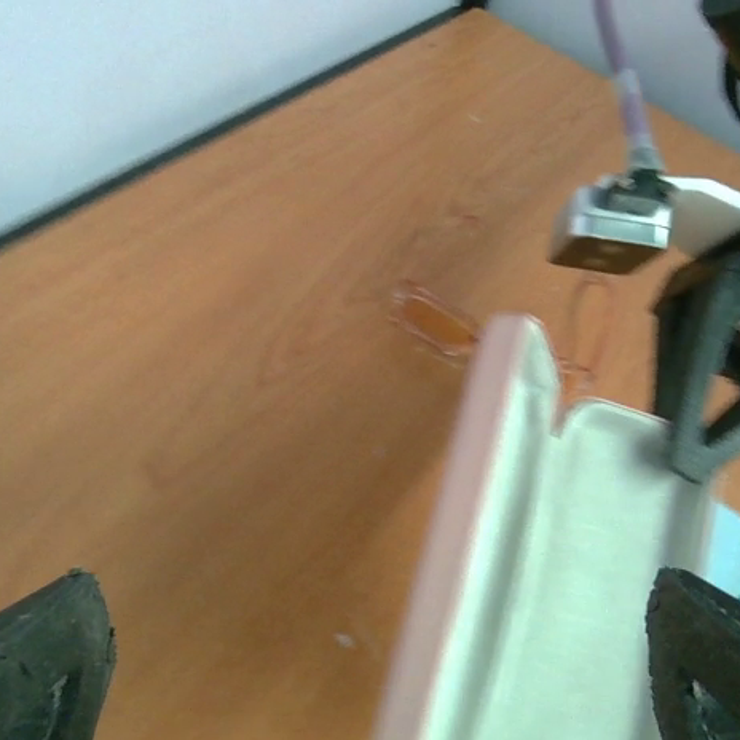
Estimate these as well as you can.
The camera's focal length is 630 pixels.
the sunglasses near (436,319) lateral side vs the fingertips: right
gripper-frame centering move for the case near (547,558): 0.063 m right, 0.081 m down
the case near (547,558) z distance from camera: 0.227 m
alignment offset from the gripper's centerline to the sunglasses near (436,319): 0.046 m right, 0.080 m down
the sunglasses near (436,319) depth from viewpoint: 0.467 m
